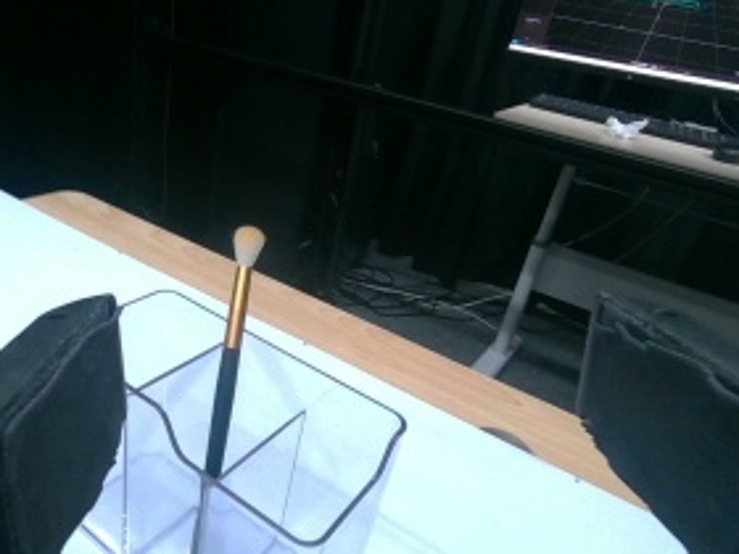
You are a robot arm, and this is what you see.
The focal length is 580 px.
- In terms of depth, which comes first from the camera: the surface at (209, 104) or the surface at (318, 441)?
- Between the surface at (209, 104) and the surface at (318, 441), the one closer to the camera is the surface at (318, 441).
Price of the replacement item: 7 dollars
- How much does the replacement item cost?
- The replacement item costs 7 dollars.
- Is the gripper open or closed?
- Open
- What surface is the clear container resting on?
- A white-topped table with a wooden edge
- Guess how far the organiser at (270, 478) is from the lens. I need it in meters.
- Relative to the camera, the organiser at (270, 478) sits at a depth of 0.23 metres.
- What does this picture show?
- A makeup brush stands in a clear divided container on a table, between two dark gripper fingers, with a desk, keyboard and monitor in the background.
